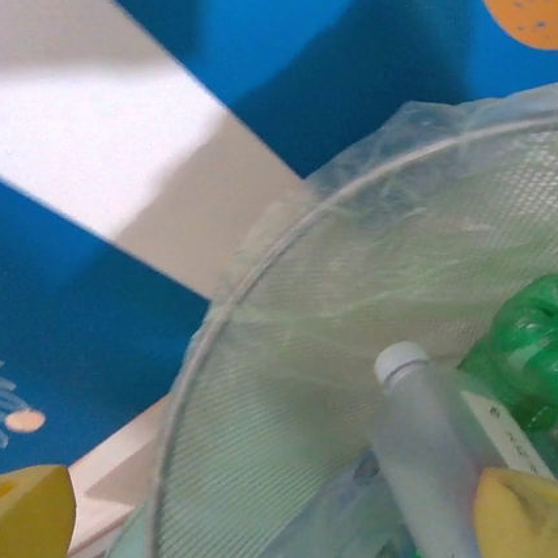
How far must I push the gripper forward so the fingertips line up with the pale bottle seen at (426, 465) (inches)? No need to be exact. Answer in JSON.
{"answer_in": 4}
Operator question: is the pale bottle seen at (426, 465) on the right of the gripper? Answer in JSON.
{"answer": true}
